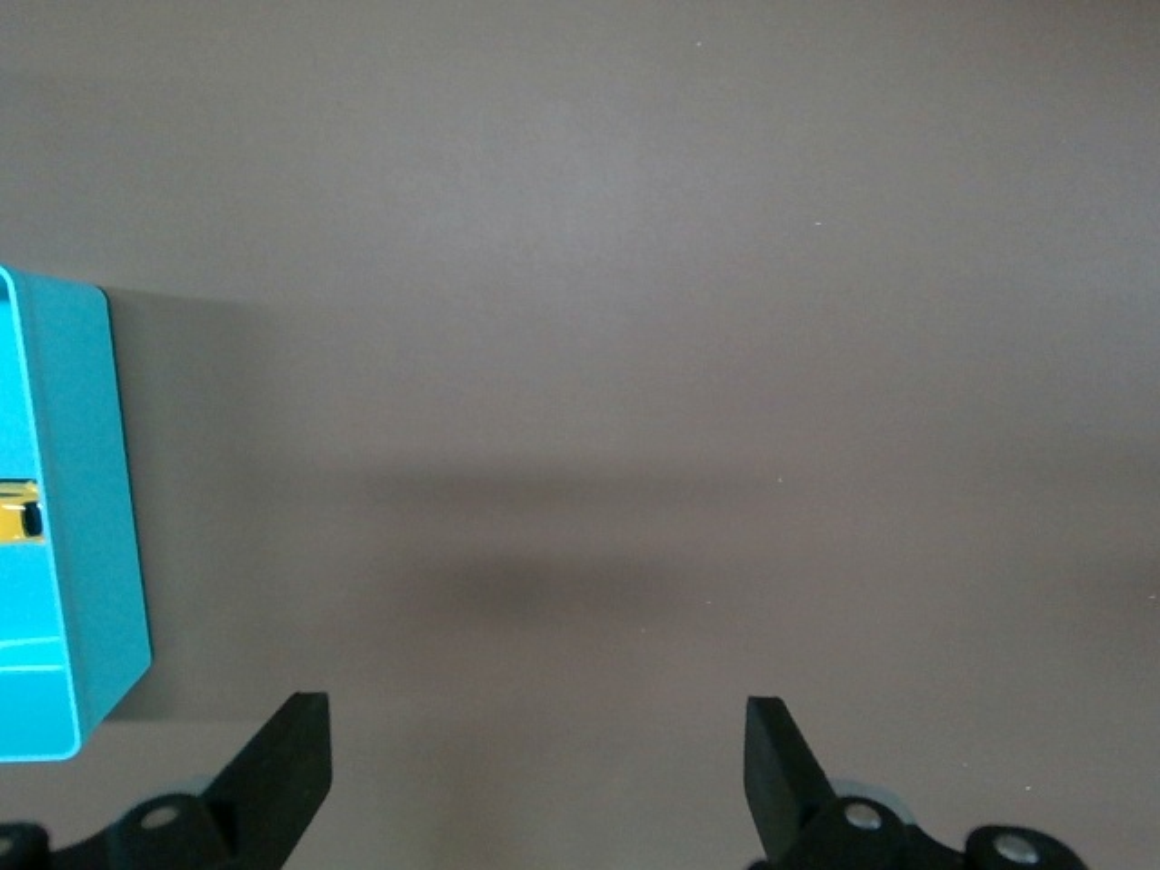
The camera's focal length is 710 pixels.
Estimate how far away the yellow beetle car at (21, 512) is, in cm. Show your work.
Physical size ~ 4.5 cm
Edges: (21, 481), (21, 541)
Apparent size = 541 - 481 = 60 px
Depth = focal length * physical size / apparent size = 710 * 4.5 / 60 = 53.2 cm
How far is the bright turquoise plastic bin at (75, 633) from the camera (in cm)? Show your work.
Physical size ~ 31.3 cm
Edges: (75, 283), (75, 753)
Apparent size = 753 - 283 = 470 px
Depth = focal length * physical size / apparent size = 710 * 31.3 / 470 = 47.3 cm
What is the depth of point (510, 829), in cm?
61.0
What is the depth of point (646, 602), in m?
0.570
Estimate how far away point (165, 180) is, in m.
0.488
